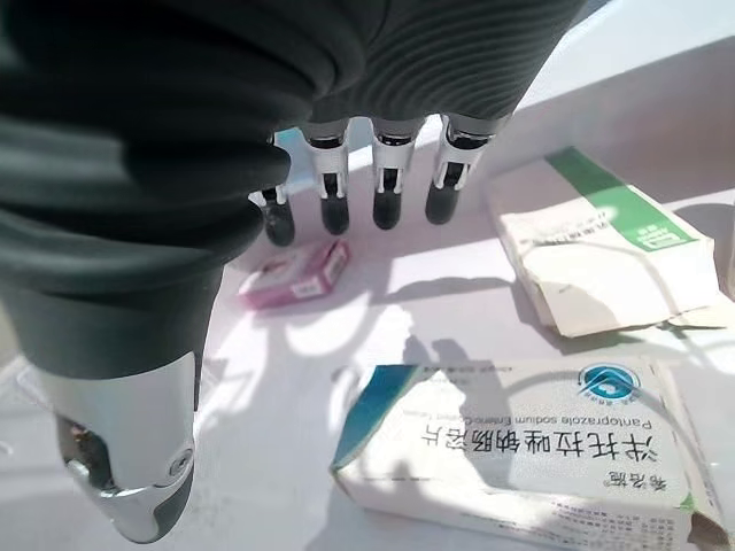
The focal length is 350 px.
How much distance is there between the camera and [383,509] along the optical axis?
16.7 cm

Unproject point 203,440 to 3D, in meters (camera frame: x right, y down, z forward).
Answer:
(-0.114, 0.115, 0.258)

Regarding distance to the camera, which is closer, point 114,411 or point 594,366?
point 114,411

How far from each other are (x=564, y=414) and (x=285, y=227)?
12.5cm

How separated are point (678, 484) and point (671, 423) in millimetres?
20

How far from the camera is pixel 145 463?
53 millimetres

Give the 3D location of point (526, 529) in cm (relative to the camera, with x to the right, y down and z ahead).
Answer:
(6.4, 9.6, 13.7)

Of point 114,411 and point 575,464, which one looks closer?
point 114,411

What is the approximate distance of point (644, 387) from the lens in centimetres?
13.0

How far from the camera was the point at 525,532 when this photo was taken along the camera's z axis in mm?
138

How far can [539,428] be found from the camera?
0.135m

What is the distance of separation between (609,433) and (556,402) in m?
0.019

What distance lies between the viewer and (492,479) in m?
0.130

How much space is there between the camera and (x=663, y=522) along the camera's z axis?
10.9 cm

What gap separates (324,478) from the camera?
20.0 centimetres

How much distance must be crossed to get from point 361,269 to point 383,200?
20.5 cm

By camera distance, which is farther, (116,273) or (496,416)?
(496,416)

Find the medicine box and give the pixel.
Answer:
[528, 442]
